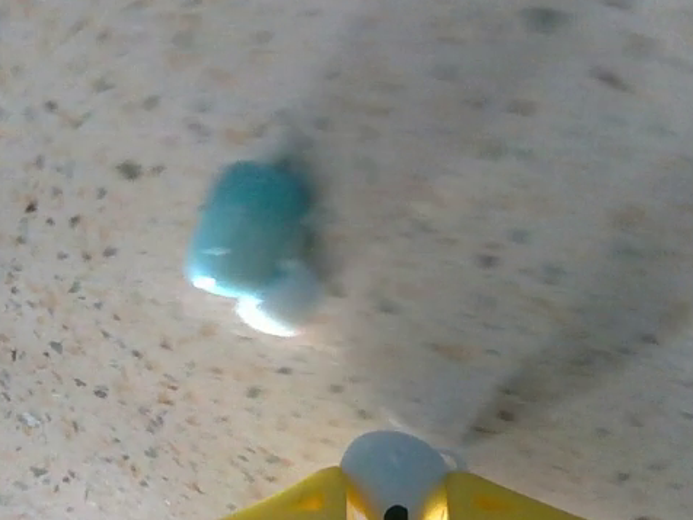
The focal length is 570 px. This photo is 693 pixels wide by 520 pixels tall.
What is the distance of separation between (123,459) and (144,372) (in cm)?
2.3

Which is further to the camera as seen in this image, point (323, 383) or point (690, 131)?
point (323, 383)

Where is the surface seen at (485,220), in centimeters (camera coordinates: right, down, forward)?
(2.1, -0.6, 8.6)

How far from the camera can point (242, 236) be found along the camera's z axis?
85mm

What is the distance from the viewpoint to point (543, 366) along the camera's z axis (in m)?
0.089

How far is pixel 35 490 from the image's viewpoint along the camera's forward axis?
0.131 m

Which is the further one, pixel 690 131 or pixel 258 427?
pixel 258 427

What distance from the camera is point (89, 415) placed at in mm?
120

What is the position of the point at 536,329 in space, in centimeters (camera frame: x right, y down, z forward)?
(3.0, 1.1, 8.8)

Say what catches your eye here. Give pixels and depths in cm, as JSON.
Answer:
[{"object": "white earbud", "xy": [392, 469], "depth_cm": 9.1}]

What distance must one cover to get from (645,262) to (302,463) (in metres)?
0.070

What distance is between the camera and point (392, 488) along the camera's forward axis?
8.8 centimetres

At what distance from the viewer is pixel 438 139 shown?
85 millimetres

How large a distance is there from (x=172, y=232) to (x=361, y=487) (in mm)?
54

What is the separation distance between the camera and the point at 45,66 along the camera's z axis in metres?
0.101

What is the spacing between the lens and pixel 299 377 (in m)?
0.103

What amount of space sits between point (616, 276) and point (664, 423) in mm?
26
